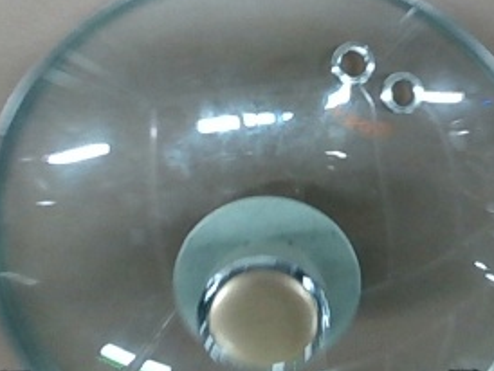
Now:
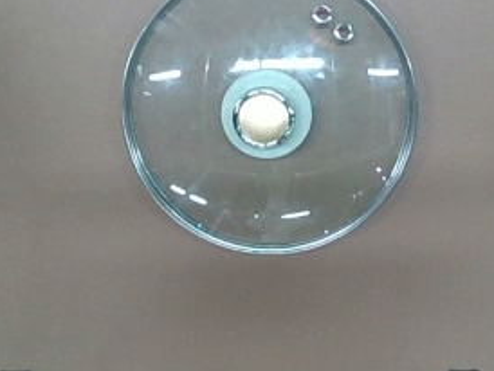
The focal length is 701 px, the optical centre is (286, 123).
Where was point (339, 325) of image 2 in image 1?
out of view
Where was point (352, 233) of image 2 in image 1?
out of view
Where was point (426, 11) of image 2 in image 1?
out of view
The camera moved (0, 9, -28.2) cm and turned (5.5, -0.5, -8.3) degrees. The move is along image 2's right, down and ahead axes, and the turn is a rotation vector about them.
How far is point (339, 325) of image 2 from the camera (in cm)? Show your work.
Match in image 1: out of view, so can't triangulate
Estimated depth ~ 58.9 cm
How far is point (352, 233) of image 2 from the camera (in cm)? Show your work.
Match in image 1: out of view, so can't triangulate
Estimated depth ~ 57.9 cm
